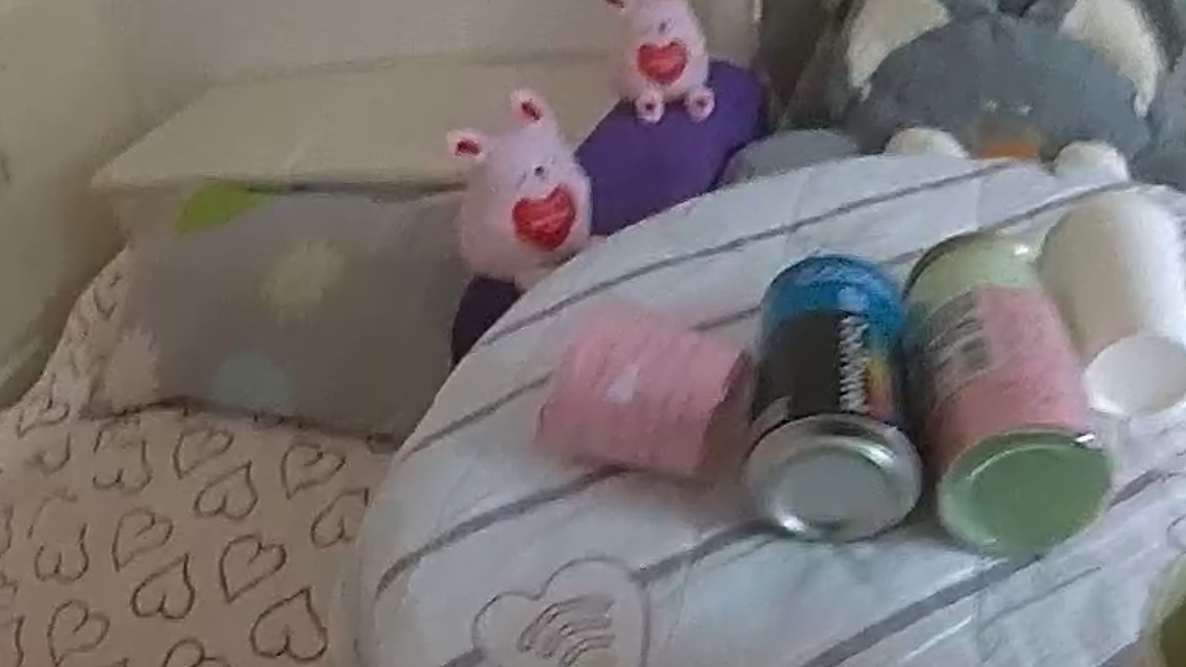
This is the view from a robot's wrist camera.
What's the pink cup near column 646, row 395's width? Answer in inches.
It's about 2.8 inches across.
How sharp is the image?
Soft and somewhat blurry
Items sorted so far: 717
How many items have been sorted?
717 items have been sorted so far.
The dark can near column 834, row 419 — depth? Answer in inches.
Roughly 13.0 inches.
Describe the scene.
Two cans, a pink ridged cup-like item and a white cup lie on their sides on a white surface with grey stripes. Behind them are pink plush toys with red hearts and a large grey and white plush toy. To the left, a grey patterned pillow rests on bedding printed with hearts.
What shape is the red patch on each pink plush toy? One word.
Heart
